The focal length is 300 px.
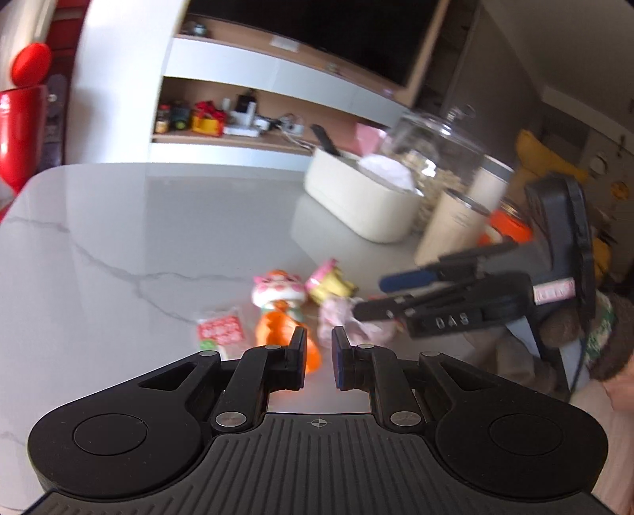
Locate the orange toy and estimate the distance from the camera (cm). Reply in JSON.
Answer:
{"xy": [274, 333], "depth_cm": 22.7}

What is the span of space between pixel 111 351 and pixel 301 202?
1.419 feet

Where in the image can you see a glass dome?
[436,151]

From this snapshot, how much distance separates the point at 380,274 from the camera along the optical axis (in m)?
0.42

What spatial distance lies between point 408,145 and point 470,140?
13.2cm

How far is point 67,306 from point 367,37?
2009 mm

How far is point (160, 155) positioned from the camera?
4.011 ft

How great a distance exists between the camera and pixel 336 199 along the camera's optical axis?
0.52 m

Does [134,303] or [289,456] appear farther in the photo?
[134,303]

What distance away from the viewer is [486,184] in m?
0.46

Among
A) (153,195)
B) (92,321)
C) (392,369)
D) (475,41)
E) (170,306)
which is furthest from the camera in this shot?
(475,41)

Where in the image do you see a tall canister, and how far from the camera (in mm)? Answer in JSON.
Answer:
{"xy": [456, 226], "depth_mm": 401}

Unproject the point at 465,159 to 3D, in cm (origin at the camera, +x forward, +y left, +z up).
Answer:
(52.1, -30.0, 20.5)

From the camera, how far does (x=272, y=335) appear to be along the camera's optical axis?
22.6 cm

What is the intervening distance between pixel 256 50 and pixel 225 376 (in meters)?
1.54

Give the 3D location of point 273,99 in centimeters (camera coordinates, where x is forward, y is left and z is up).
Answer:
(165.3, 27.7, 101.6)

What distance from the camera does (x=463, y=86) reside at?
210.6 centimetres

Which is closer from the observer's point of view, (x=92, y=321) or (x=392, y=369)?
(x=392, y=369)

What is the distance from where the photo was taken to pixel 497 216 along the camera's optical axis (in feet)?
1.74

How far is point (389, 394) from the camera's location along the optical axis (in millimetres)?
70
